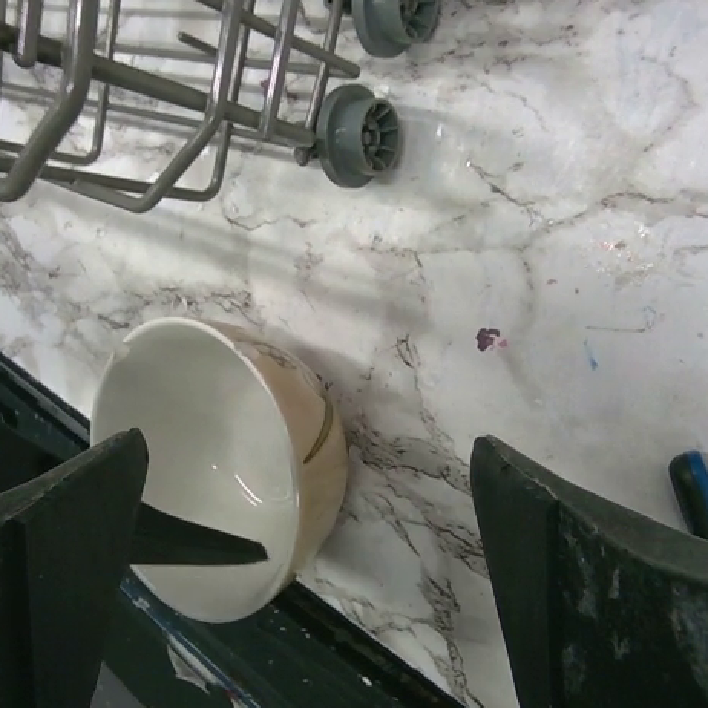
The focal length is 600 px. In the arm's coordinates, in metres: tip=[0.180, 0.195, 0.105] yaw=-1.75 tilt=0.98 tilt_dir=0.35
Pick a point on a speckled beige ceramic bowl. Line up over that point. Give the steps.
Speckled beige ceramic bowl: at (239, 425)
Spot straight below the gripper: (467, 407)
Gap right in the image ≈ -0.104 m
Gap up in the image ≈ -0.013 m
Image right, in the arm's axes = (cos(yaw), sin(yaw)) = (cos(-1.75), sin(-1.75)) = (-0.178, -0.984)
Image up, in the arm's axes = (-sin(yaw), cos(yaw)) = (0.984, -0.178)
Move = gap right × image right + gap up × image up = -0.104 × (-0.178, -0.984) + (-0.013) × (0.984, -0.178) = (0.006, 0.105) m
Target = tip + move = (0.180, 0.195) + (0.006, 0.105) = (0.186, 0.300) m
Distance to move = √(0.006² + 0.105²) = 0.105 m
Lined up already (within 0.02 m)? 0.105 ≥ 0.02, so no
